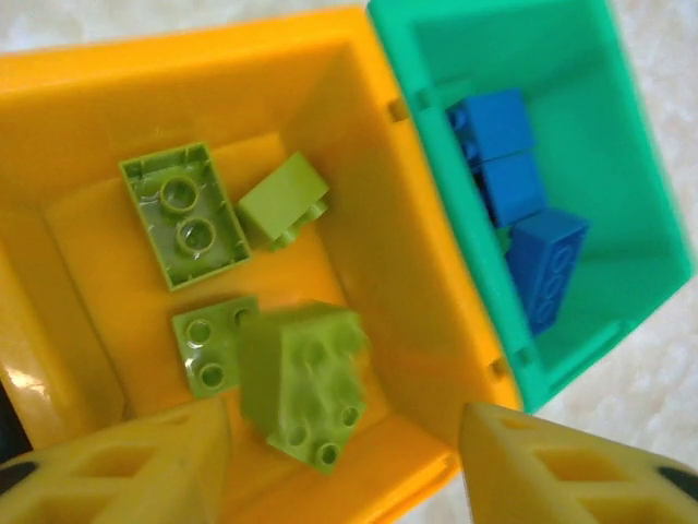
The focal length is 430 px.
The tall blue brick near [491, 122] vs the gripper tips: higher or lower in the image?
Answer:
higher
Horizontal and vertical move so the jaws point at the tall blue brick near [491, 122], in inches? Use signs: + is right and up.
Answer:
(+2.7, +1.7)
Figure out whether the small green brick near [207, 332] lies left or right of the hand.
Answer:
left
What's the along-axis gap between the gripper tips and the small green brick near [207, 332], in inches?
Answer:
2.4
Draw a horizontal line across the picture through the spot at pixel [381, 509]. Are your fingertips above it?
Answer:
yes
